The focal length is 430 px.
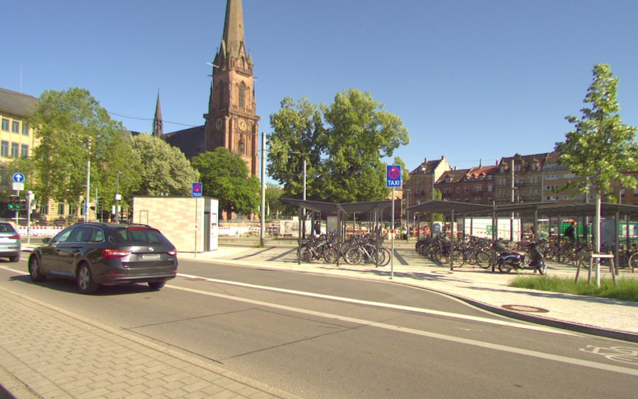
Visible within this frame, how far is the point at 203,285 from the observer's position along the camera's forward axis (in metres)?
11.0

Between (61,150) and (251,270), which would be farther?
(61,150)

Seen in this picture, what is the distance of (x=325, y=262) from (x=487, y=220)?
34.6 metres

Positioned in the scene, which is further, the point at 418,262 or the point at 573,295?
the point at 418,262

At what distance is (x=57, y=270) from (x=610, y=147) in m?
13.8

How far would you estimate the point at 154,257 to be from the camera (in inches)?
346

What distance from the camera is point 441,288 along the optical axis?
1055 cm

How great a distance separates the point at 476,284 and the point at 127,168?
62.9m

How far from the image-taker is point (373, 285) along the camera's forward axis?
36.5 feet

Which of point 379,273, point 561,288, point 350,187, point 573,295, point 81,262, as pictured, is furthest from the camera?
point 350,187

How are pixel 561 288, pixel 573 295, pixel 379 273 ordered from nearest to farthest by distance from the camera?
1. pixel 573 295
2. pixel 561 288
3. pixel 379 273

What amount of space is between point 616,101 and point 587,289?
4.88m

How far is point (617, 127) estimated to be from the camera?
1086cm

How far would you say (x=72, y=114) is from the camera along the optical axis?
61.2 metres

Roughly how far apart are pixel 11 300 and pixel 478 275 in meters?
13.5

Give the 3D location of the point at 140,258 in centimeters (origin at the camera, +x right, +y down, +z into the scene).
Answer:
(-368, 117, 880)

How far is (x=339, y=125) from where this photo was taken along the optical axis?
6392 centimetres

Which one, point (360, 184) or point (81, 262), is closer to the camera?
point (81, 262)

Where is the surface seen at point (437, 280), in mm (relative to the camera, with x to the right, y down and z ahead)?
(3504, 2329, 12754)

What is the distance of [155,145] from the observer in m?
73.5

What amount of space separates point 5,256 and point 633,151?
19.9 meters

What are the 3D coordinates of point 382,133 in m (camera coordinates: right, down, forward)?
(9.34, -9.48, 64.65)

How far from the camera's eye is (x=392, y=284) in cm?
1115
